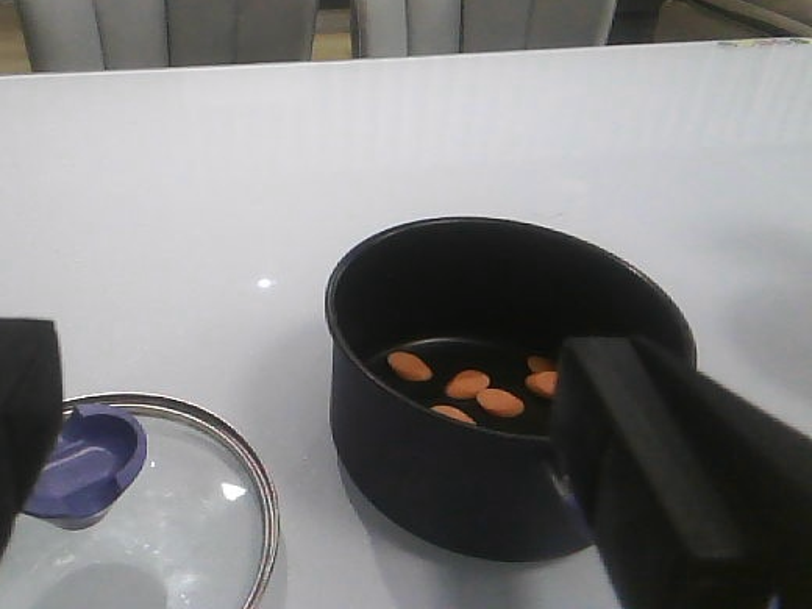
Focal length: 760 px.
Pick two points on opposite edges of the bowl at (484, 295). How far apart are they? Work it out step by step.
Actual size ≈ 17.5 cm
Opposite edges: (395, 521), (562, 233)
Size in the image = √((562 − 395)² + (521 − 233)²) = 333 px
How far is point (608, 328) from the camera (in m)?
0.410
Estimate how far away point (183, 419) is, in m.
0.411
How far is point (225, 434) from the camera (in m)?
0.398
